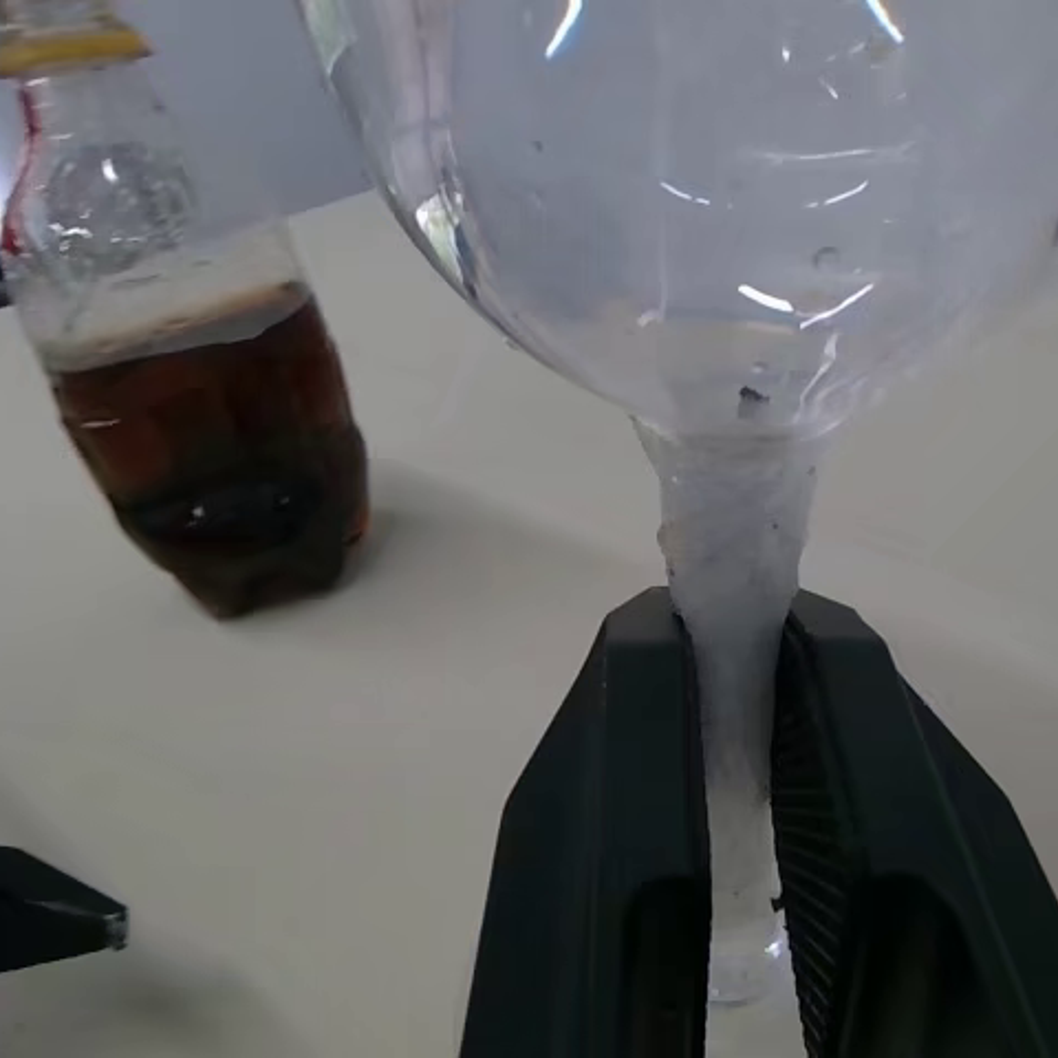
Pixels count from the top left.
Robot gripper fingers open to 4 centimeters: is the dark brown drink too wide to fit between them? Reply YES or NO. Answer: YES
For the dark brown drink to end up horizontally centred in the image, which way sideways does it need to move? Answer: right
If the dark brown drink near (212, 428) marks the destination, how far should the bottle near (164, 298) travel left/right, up/down and forward/back as the camera sees it? Give it in centimetres. Answer: 0.6 centimeters to the right, 3.1 centimeters down and 1.5 centimeters forward
